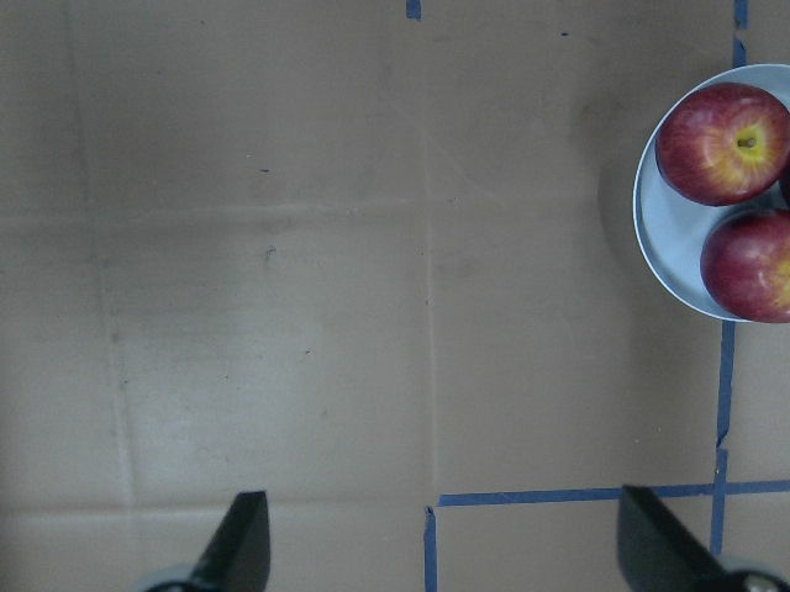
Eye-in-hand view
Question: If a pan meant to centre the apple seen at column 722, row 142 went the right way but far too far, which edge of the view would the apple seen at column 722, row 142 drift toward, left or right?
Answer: left

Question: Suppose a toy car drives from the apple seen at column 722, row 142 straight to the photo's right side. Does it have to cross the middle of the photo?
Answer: no

